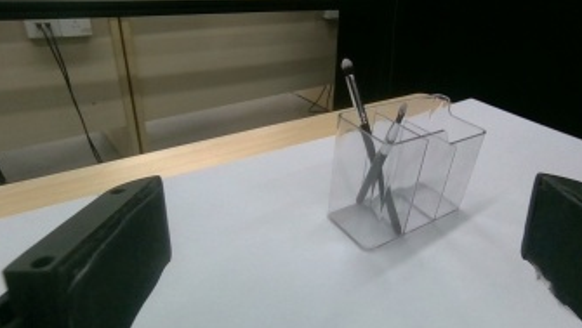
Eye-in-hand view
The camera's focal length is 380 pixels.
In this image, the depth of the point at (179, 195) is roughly 365 mm.
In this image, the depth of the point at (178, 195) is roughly 365 mm.
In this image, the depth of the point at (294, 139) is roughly 526 mm.
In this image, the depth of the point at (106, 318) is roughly 67 mm.
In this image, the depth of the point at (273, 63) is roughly 1680 mm.
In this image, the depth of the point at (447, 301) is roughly 268 mm.
